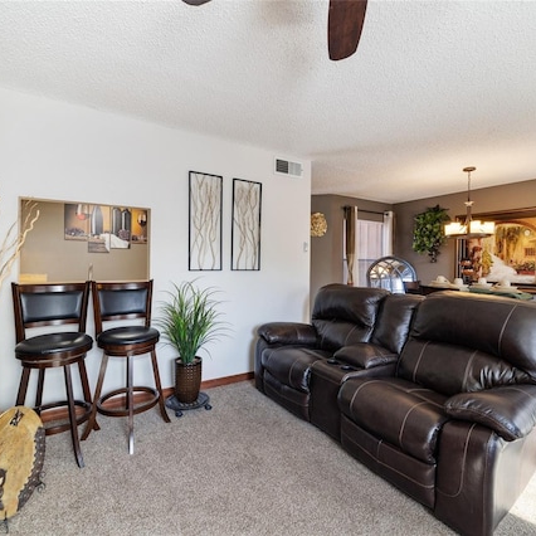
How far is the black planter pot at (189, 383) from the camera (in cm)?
270.1
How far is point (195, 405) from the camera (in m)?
2.71
